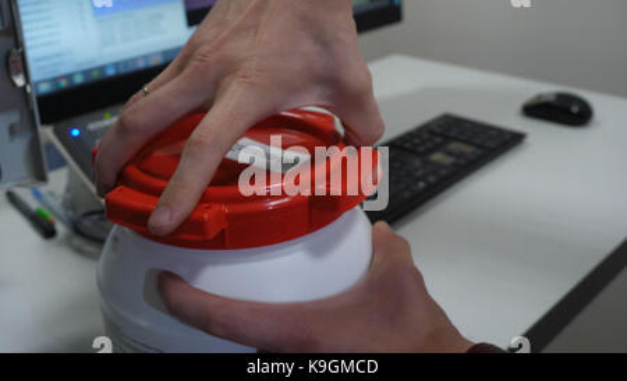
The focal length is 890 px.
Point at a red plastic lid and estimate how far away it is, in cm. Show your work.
Position in the image: (240, 208)
Edge pixels: (106, 203), (376, 172)
Apparent size = √((376 - 106)² + (203 - 172)²) = 272 px
Physical size ≈ 16.7 cm
Depth = focal length · physical size / apparent size = 890 · 16.7 / 272 = 54.6 cm
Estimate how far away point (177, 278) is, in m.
0.540
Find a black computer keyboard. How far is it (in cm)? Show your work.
Position in the image: (439, 159)
Edge pixels: (368, 212), (499, 127)
Apparent size = √((499 - 368)² + (212 - 127)²) = 156 px
Physical size ≈ 16.3 cm
Depth = focal length · physical size / apparent size = 890 · 16.3 / 156 = 93.0 cm
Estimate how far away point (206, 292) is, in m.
0.537
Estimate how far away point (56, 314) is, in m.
0.703
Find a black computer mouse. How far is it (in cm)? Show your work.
Position in the image: (560, 109)
Edge pixels: (524, 105), (592, 112)
Apparent size = √((592 - 524)² + (112 - 105)²) = 68 px
Physical size ≈ 8.1 cm
Depth = focal length · physical size / apparent size = 890 · 8.1 / 68 = 106.0 cm
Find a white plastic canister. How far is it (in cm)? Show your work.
Position in the image: (226, 242)
Edge pixels: (101, 284), (376, 166)
Apparent size = √((376 - 101)² + (284 - 166)²) = 299 px
Physical size ≈ 18.5 cm
Depth = focal length · physical size / apparent size = 890 · 18.5 / 299 = 55.1 cm
